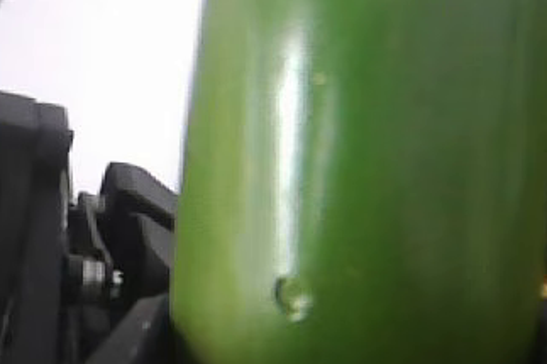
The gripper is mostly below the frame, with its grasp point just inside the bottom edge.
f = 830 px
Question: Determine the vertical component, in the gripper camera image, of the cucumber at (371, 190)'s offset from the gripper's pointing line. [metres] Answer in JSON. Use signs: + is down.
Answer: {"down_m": -0.037}

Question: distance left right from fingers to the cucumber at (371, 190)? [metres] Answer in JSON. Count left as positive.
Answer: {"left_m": -0.002}

